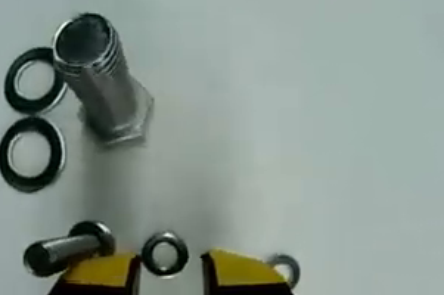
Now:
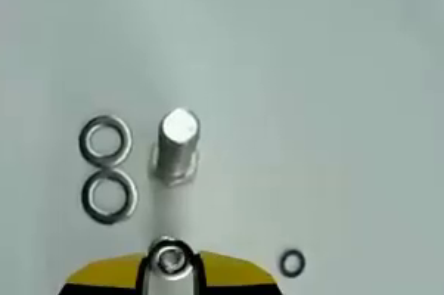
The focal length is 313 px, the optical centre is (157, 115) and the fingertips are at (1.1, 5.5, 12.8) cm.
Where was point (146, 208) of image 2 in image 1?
[77, 173]
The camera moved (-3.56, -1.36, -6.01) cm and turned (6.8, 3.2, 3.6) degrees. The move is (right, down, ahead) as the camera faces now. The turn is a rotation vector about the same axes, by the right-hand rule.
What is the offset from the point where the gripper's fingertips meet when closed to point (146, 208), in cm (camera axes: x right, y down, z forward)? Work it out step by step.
Match in image 1: (77, 173)
Lens distortion: small
Corrected for the turn = (77, 173) rotated by (-6.8, -3.2, -3.6) degrees = (60, 220)
Parallax in x = 60 - 146 = -86 px
Pixels from centre = 60 - 157 = -97 px
Depth = (focal length × move right - pixels from centre × move ahead) / parallax = (313 × (-3.56) - (-97) × (-6.01)) / (-86) = (-1114.28 - 582.97) / (-86) = -1697.25 / (-86) = 19.7 cm
Right of the camera ≈ -0.7 cm
Down from the camera ≈ 6.1 cm
Offset = (right, down, depth) - fingertips = (-0.7, 6.1, 19.7) - (1.1, 5.5, 12.8) = (-1.8, 0.6, 6.9) cm
Between the fingers? no
